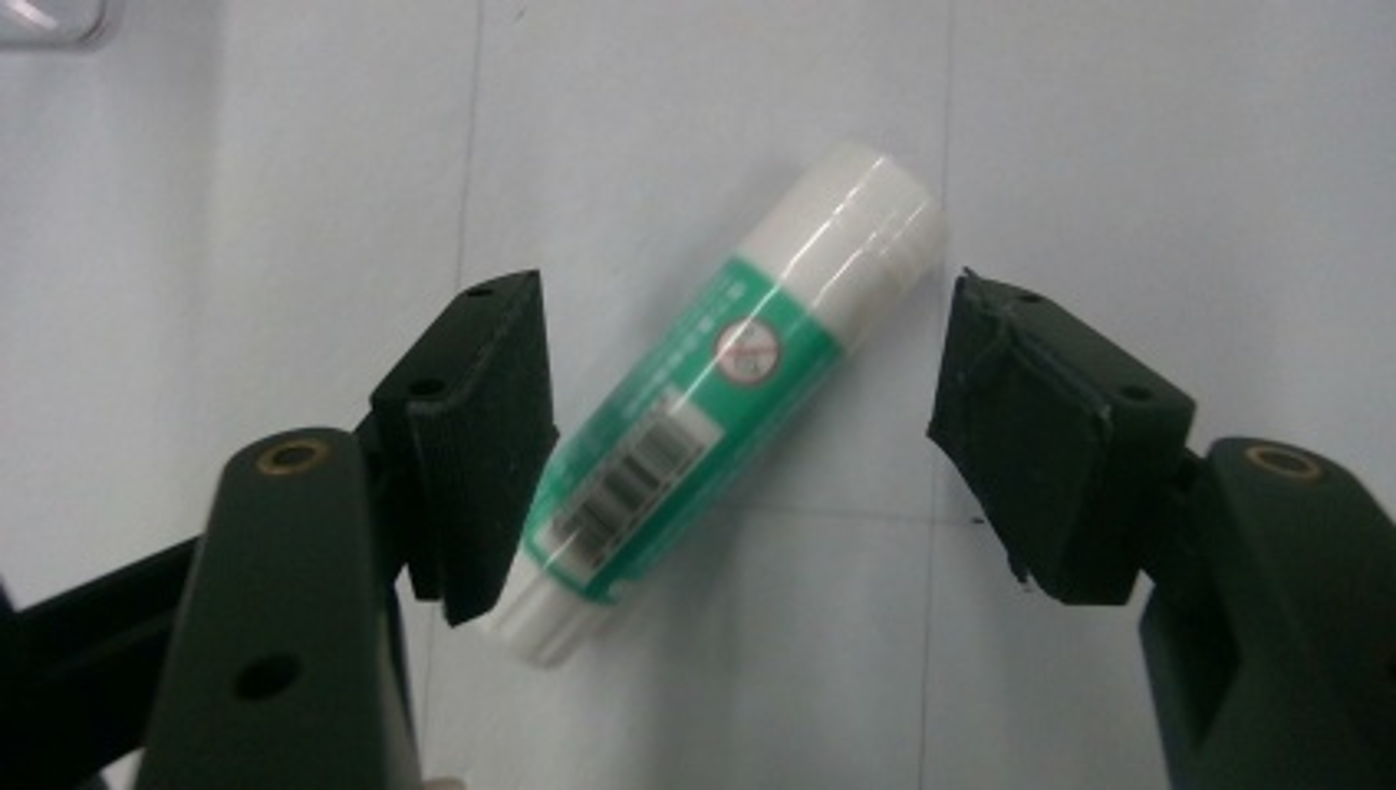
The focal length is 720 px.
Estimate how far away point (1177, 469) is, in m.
0.074
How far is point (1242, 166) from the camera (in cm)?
12.3
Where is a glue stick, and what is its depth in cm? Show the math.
Location: (725, 396)
Opposite edges: (495, 630), (911, 172)
Span in pixels = sqrt((911 - 495)**2 + (630 - 172)**2) = 619 px
Physical span ~ 9.4 cm
Distance from the camera = focal length * physical span / span in pixels = 720 * 9.4 / 619 = 10.9 cm
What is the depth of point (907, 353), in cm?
12.9
